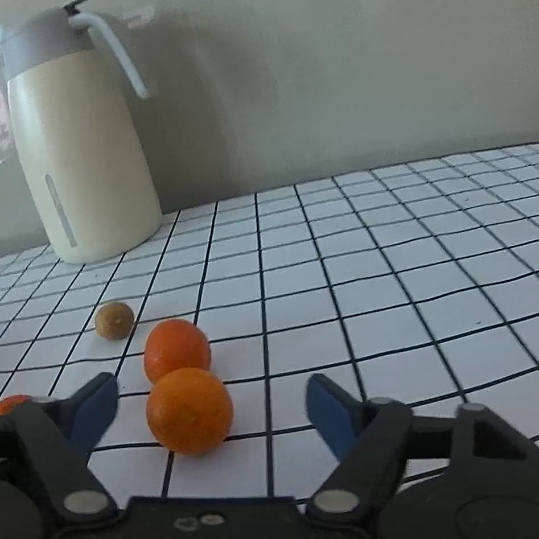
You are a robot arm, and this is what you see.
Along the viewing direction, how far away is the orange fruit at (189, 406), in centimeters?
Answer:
I'd estimate 17 cm.
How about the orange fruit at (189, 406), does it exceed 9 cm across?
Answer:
No.
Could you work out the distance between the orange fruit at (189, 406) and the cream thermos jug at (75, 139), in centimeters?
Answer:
Best guess: 31 cm.
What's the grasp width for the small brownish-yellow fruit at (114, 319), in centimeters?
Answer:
Somewhere near 3 cm.
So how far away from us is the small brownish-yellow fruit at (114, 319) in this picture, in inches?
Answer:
I'd estimate 11 in.
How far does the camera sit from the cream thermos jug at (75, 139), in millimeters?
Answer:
Approximately 380 mm.
